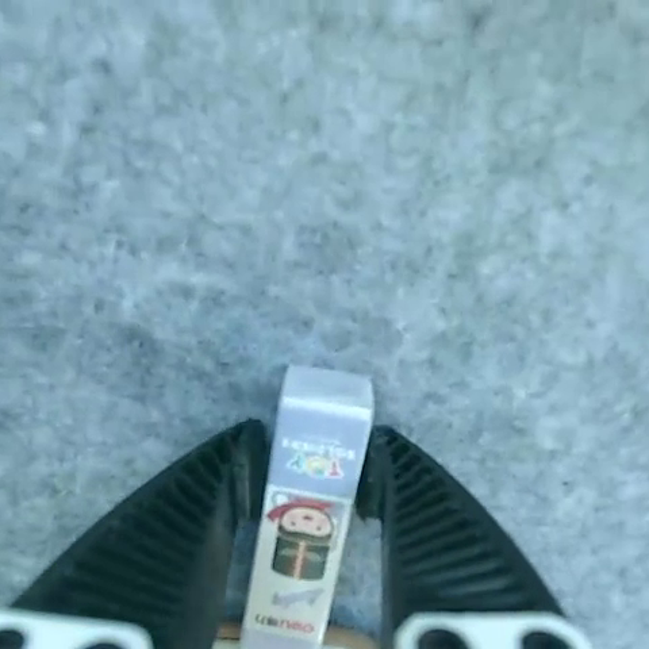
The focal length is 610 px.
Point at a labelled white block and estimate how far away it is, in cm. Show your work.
Location: (318, 407)
Edges: (264, 505), (350, 519)
Apparent size = √((350 - 264)² + (519 - 505)²) = 87 px
True size ≈ 1.5 cm
Depth = focal length × true size / apparent size = 610 × 1.5 / 87 = 10.5 cm
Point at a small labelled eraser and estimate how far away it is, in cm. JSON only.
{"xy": [306, 542], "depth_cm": 10.7}
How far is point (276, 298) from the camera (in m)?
0.109
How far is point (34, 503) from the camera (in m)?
0.126
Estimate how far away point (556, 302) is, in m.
0.108
